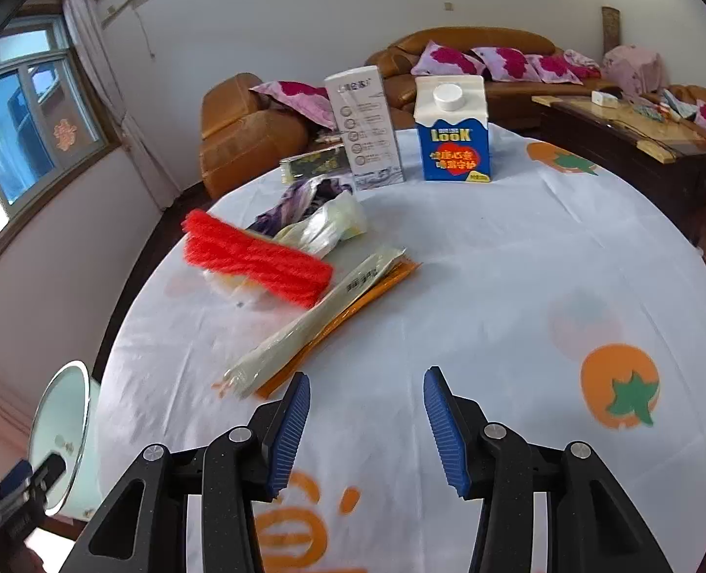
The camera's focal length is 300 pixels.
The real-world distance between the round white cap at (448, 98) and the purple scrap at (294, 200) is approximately 17.3 cm.
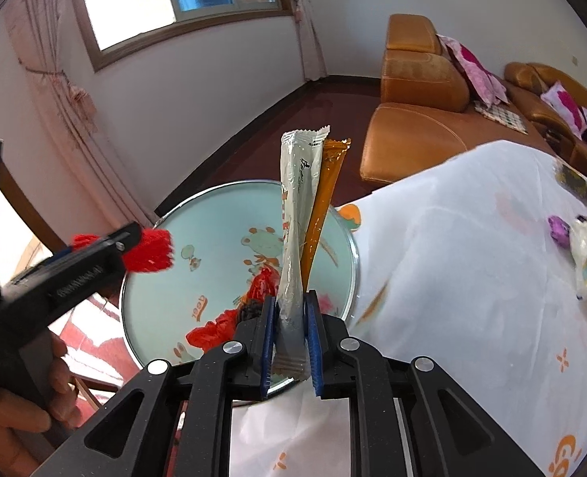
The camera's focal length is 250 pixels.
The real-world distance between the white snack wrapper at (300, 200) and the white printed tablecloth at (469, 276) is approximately 13.0 cm.
